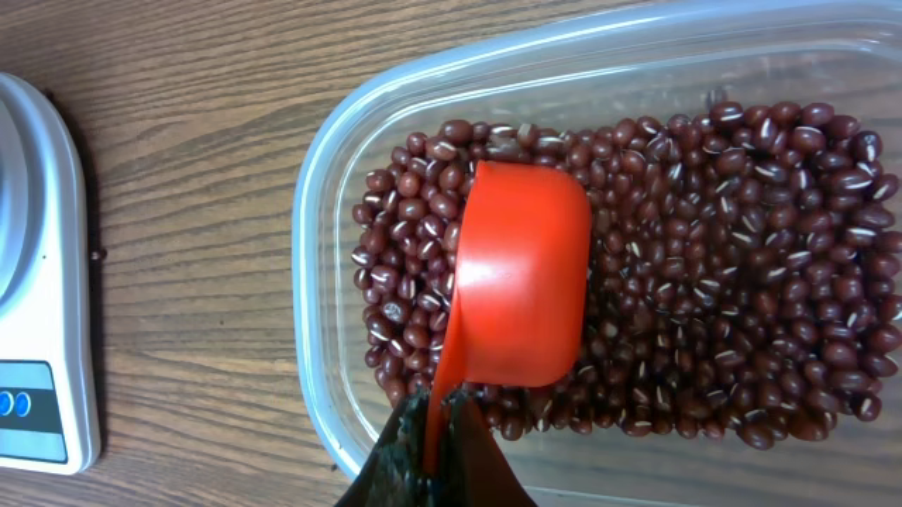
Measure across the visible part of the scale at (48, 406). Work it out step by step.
Actual size ≈ 19.6 cm
Edge pixels: (50, 103), (50, 472)
Size in pixels = 472 - 103 = 369 px
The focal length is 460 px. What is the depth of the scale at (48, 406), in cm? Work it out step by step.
Distance = focal length × actual size / size in pixels = 460 × 19.6 / 369 = 24.4 cm
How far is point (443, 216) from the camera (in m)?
0.12
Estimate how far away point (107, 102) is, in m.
0.25
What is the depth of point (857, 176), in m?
0.11
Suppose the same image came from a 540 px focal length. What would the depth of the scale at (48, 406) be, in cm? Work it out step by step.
Distance = focal length × actual size / size in pixels = 540 × 19.6 / 369 = 28.7 cm
